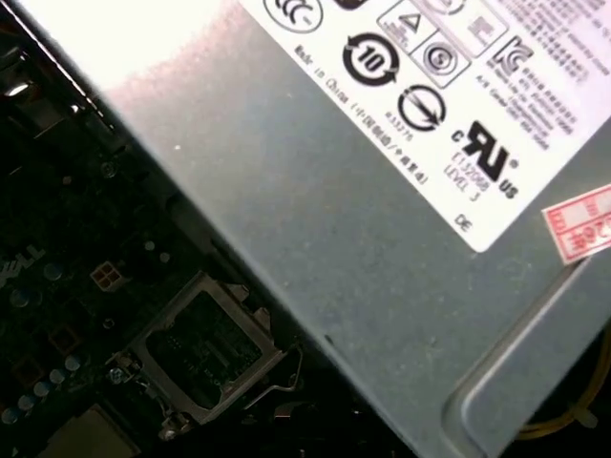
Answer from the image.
Q: Estimate the camera's range to the point at <18, 55>. Tell me briefly.
A: About 5.5 inches from the camera.
Q: Say the depth of the point at <99, 140>. Tell me briefly.
A: Roughly 7.2 inches from the viewpoint.
Q: i need the depth for the point at <57, 212>
Tell me briefly.
A: 6.7 inches or so.
Q: Compute the norm of the vector from the point at <393, 242> to the point at <57, 212>. Tell me briefly.
A: 7.0 inches
